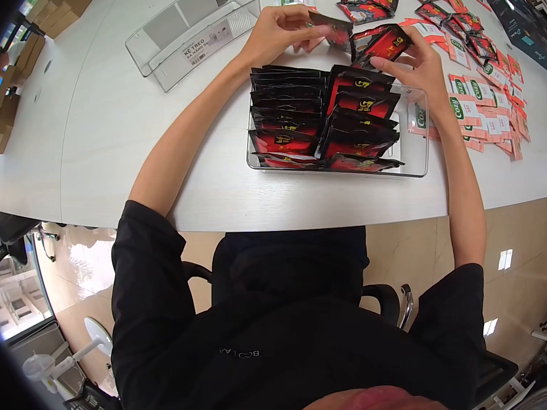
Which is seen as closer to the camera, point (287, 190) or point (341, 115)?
point (341, 115)

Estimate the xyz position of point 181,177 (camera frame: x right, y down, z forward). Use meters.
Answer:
(-0.128, -0.036, 0.287)

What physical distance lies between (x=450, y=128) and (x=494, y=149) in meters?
0.185

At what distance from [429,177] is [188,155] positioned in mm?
350

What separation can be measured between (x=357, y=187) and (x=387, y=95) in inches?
5.10

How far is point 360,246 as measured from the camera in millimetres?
542

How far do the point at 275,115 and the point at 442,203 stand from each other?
287 millimetres

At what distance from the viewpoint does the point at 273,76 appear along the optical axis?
0.189 metres

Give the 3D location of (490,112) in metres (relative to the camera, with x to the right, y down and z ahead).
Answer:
(0.409, -0.173, 0.238)

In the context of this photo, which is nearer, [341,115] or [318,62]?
[341,115]

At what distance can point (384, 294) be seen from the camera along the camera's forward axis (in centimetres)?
49.8

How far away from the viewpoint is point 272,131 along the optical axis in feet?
0.670

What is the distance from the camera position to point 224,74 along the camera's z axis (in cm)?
24.3

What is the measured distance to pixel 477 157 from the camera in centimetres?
26.0

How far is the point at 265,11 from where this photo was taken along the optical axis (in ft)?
0.679

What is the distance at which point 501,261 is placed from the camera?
0.884m

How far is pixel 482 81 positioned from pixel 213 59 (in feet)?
1.746

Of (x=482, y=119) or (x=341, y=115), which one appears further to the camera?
(x=482, y=119)

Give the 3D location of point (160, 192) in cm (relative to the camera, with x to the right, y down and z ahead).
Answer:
(-14.6, -1.3, 25.8)

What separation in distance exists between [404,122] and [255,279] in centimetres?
43.5

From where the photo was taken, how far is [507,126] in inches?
8.88
